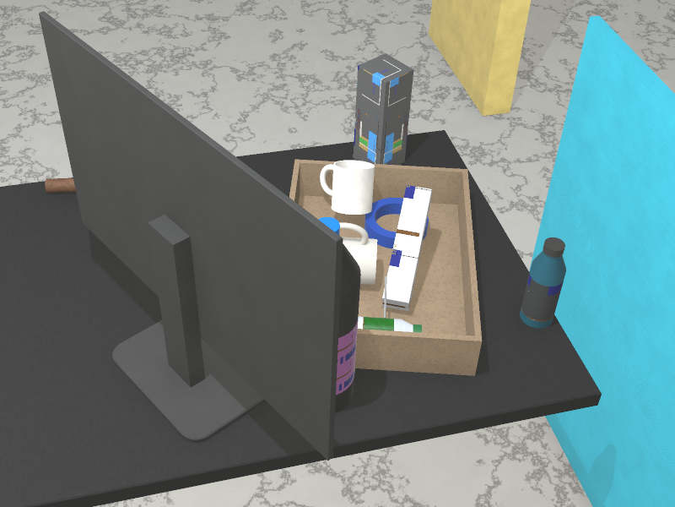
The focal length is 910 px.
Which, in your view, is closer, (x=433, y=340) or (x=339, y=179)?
(x=433, y=340)

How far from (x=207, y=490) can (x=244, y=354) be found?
963mm

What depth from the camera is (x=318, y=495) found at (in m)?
2.009

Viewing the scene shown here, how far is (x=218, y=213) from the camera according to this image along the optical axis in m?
1.026

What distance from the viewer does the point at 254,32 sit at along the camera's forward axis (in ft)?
11.553

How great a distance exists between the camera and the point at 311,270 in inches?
36.20

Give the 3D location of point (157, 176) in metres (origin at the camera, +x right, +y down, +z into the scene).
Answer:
(-0.220, -0.094, 1.109)

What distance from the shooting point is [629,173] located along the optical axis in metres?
1.656

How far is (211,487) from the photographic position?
2017 mm

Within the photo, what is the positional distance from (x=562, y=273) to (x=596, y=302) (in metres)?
0.559

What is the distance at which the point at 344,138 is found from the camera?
9.902ft

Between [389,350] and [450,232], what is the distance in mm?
332

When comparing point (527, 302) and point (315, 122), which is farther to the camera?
point (315, 122)

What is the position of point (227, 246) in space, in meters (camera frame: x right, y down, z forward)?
(-0.127, -0.008, 1.045)

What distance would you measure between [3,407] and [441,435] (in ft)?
2.005

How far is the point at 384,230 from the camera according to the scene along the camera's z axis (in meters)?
1.517

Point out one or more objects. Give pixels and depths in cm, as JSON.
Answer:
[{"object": "mug", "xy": [350, 186], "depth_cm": 149.7}, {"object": "box", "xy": [407, 248], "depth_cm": 141.3}]

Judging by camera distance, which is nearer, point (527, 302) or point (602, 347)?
point (527, 302)
